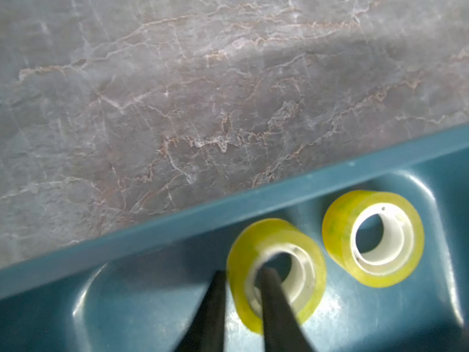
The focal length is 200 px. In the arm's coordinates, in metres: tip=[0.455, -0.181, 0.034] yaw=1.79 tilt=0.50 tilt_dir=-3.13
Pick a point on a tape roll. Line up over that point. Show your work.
Tape roll: at (381, 267)
Spot straight below the gripper: (240, 281)
Offset right in the image ≈ 0.075 m
Offset up in the image ≈ 0.003 m
Image right, in the arm's axes = (cos(yaw), sin(yaw)) = (cos(1.79), sin(1.79)) = (-0.217, 0.976)
Image up, in the arm's axes = (-sin(yaw), cos(yaw)) = (-0.976, -0.217)
Move = offset right * image right + offset up * image up = 0.075 * (-0.217, 0.976) + 0.003 * (-0.976, -0.217) = (-0.019, 0.073) m
Goal = tip + move = (0.455, -0.181) + (-0.019, 0.073) = (0.436, -0.108) m
Length of the move = sqrt((-0.019)^2 + 0.073^2) = 0.075 m
Lined up already (within 0.02 m)? 0.075 >= 0.02, so no
